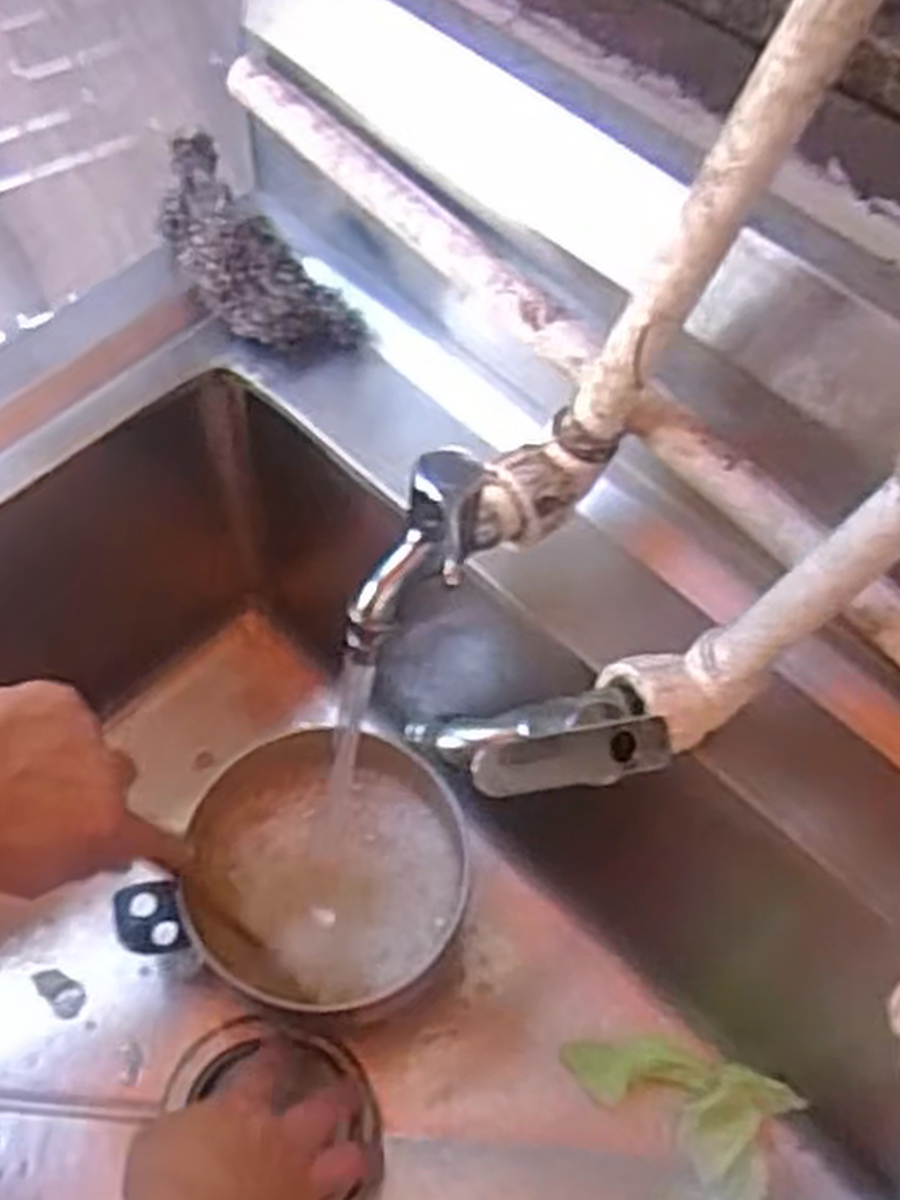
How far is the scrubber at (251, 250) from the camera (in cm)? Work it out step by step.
Edge pixels: (171, 139), (351, 355)
Real size ≈ 13.5 cm
Size in the image = √((351 − 171)² + (355 − 139)²) = 281 px
Focal length ≈ 1210 px
Depth = focal length × real size / size in the image = 1210 × 13.5 / 281 = 58.1 cm
